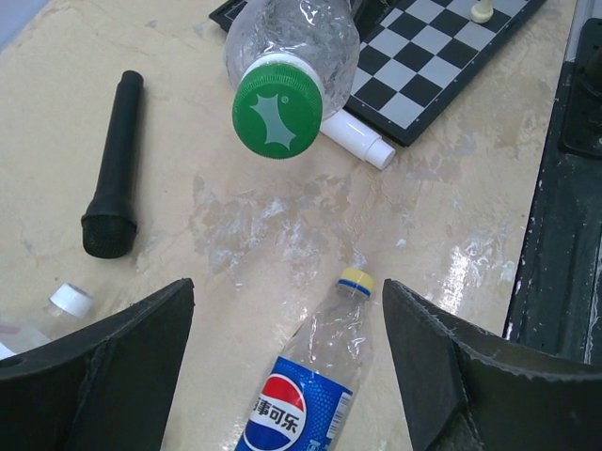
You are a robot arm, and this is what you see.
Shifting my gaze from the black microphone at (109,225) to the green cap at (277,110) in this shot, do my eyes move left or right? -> Right.
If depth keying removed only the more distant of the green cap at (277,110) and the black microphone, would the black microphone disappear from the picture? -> Yes.
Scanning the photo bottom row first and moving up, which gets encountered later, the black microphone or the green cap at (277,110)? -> The green cap.
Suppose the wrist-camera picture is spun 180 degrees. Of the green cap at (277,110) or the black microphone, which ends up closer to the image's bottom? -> The green cap.
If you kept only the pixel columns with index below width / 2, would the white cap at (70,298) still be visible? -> Yes.
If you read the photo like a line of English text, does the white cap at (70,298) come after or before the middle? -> Before.
